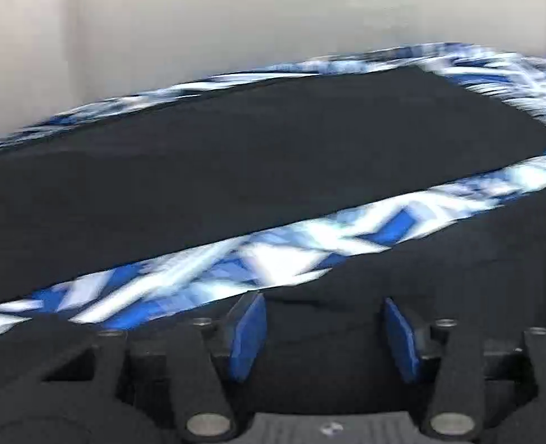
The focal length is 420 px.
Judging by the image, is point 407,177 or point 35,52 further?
point 35,52

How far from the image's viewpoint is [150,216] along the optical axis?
0.228 meters

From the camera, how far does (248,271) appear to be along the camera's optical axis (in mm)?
192

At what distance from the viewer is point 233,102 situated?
33.9 centimetres

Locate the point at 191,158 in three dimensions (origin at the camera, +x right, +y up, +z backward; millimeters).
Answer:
(-54, 41, -269)

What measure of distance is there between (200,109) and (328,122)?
11.3 cm

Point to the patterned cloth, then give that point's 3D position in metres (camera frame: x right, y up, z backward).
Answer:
(309, 238), at (0.018, -0.008, -0.203)

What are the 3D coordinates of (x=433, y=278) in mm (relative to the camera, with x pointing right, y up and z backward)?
(67, -24, -167)

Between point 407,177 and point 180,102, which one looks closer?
point 407,177

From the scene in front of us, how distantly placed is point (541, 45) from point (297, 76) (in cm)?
37.0

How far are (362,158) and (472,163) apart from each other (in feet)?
0.227

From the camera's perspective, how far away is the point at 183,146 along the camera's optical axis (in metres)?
0.284

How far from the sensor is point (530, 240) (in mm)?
174

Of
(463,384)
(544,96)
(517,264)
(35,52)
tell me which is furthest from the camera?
(35,52)

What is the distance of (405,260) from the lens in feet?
0.574

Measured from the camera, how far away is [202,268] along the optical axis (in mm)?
196

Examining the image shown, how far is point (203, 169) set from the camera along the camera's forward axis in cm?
25.9

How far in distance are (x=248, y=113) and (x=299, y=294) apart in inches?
7.74
